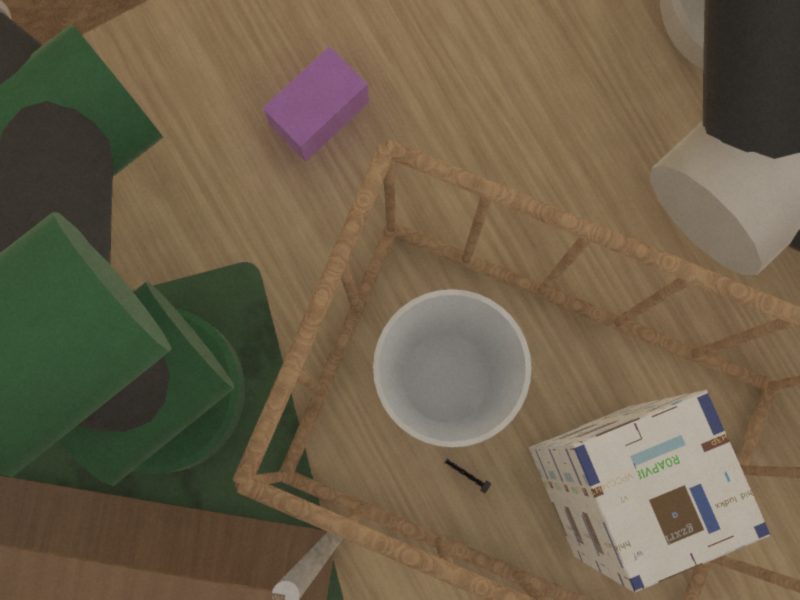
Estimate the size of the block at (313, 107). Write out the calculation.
Actual span ≈ 6.0 cm
Edges: (282, 136), (353, 70)
Span in pixels = √((353 - 282)² + (136 - 70)²) = 97 px
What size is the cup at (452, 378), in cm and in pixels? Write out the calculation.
Actual span ≈ 8.5 cm
Edges: (452, 289), (452, 446)
Span in pixels = 446 - 289 = 157 px
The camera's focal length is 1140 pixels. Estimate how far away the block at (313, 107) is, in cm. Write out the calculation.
Distance from the camera = focal length · actual span / span in pixels = 1140 · 6.0 / 97 = 70.5 cm
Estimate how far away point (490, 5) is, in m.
0.745
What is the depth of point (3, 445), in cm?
45.0
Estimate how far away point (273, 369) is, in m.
0.711
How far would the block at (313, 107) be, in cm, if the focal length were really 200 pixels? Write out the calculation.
Distance from the camera = focal length · actual span / span in pixels = 200 · 6.0 / 97 = 12.4 cm
